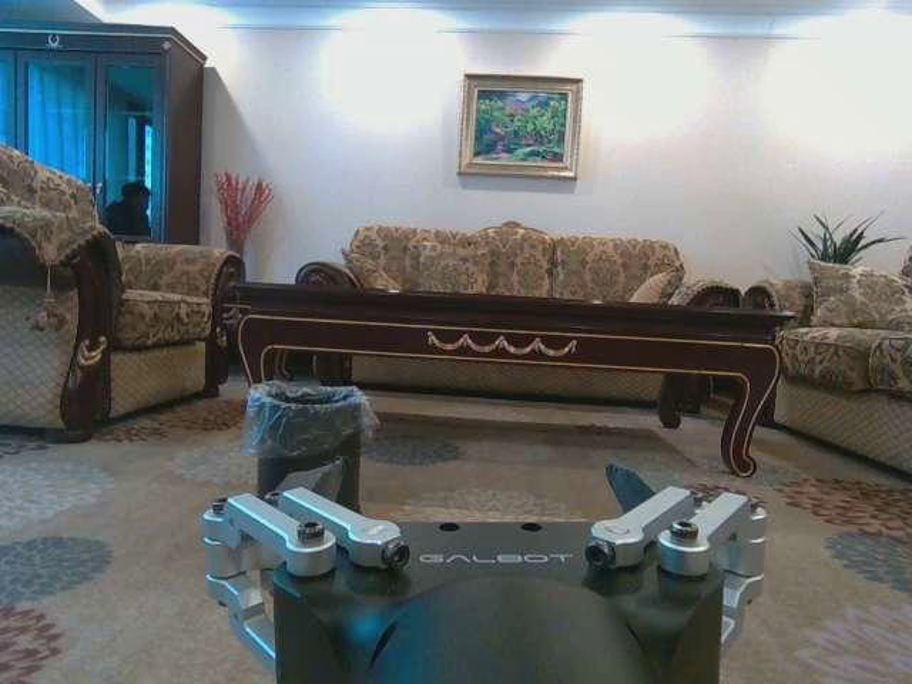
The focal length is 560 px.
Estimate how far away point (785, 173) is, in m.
3.609
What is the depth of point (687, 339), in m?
1.685
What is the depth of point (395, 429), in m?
2.088
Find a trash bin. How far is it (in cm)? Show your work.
Location: (302, 428)
Opposite edges: (244, 430), (359, 449)
Span in the image = sqrt((359 - 244)^2 + (449 - 430)^2) = 117 px
True span ≈ 24.0 cm
Distance from the camera = focal length * true span / span in the image = 560 * 24.0 / 117 = 114.9 cm
